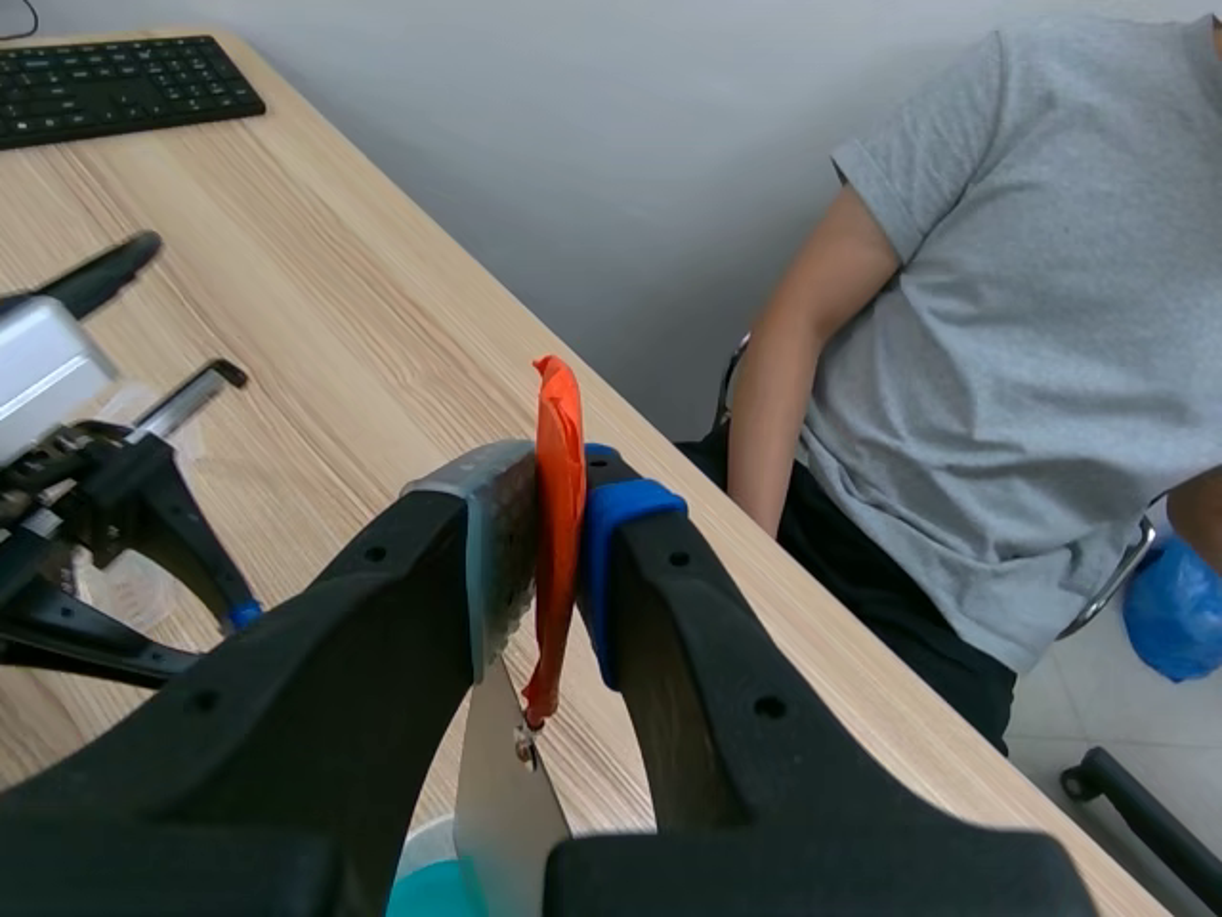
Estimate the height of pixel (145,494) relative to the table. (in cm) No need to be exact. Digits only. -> 18
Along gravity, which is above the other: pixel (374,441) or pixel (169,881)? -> pixel (169,881)
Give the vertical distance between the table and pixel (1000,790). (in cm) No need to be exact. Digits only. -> 0
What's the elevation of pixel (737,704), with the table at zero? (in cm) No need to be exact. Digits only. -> 36
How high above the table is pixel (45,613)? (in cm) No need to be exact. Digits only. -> 17
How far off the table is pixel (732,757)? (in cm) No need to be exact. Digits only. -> 36
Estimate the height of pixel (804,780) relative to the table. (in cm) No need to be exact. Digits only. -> 36
